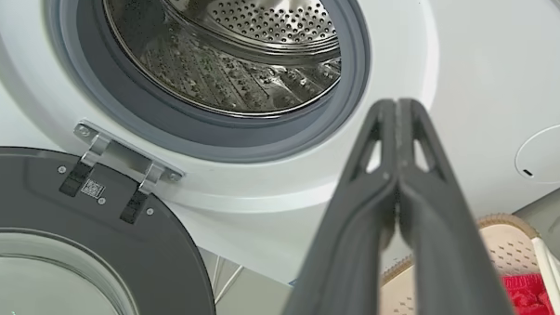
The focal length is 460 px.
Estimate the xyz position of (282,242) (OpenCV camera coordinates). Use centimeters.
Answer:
(0.6, 12.5, 73.6)

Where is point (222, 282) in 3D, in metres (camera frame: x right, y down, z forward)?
(-0.156, 0.353, 1.461)

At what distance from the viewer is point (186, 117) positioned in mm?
658

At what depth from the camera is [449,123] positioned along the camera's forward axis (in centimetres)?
51.3

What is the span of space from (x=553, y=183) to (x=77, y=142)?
0.622 metres

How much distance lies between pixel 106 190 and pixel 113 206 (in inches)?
0.88

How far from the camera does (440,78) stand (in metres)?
0.470

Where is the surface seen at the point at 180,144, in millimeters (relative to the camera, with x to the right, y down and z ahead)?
(-125, -19, 642)

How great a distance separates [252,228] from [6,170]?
11.94 inches

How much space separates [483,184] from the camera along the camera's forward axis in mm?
585

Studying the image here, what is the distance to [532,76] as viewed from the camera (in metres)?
0.449

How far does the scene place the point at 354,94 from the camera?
0.527 meters

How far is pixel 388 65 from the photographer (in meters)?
0.490

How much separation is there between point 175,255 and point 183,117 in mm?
175

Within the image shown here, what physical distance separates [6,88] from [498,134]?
567 mm

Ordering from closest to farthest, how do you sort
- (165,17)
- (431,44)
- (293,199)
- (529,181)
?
(431,44), (529,181), (293,199), (165,17)

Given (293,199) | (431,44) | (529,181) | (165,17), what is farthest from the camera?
(165,17)

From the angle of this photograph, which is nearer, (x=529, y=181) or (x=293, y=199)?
(x=529, y=181)

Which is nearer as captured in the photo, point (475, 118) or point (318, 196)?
point (475, 118)

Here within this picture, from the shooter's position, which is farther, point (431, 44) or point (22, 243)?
point (22, 243)

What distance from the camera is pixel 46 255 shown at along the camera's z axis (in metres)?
0.583

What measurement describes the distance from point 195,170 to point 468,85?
38.2 centimetres

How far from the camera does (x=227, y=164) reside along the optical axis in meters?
0.656
